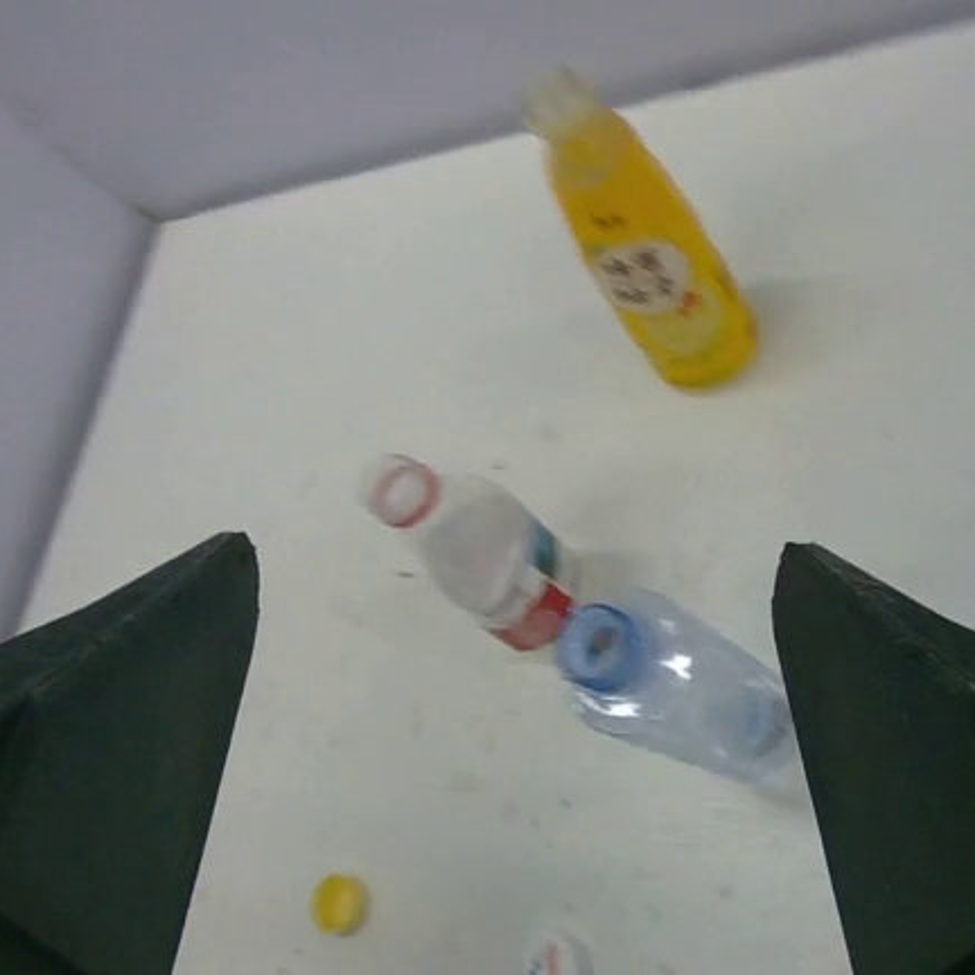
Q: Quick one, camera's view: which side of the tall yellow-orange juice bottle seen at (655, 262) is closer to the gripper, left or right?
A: Left.
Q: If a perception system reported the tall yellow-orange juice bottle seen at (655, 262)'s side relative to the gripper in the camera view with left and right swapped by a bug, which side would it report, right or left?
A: Left.
